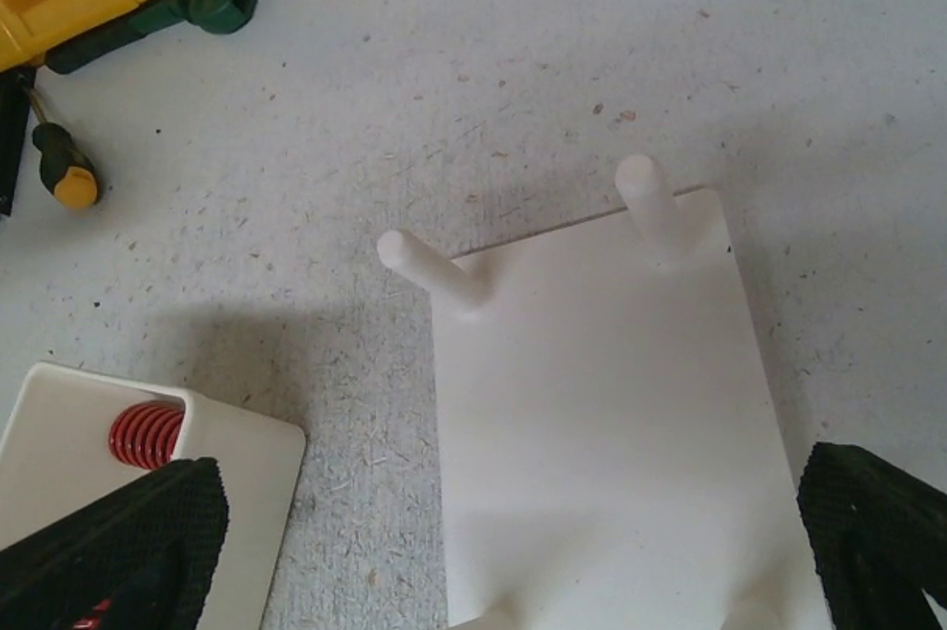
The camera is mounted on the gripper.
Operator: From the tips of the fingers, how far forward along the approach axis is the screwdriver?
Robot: About 30.0 cm along the axis.
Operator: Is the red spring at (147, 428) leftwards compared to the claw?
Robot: Yes.
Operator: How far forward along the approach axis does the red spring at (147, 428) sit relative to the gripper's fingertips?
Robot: 13.9 cm along the approach axis.
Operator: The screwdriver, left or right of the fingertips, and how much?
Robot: Approximately 28.3 cm to the left.
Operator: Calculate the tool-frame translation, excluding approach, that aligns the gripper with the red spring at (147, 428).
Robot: The gripper should go 16.2 cm to the left and 11.4 cm down.
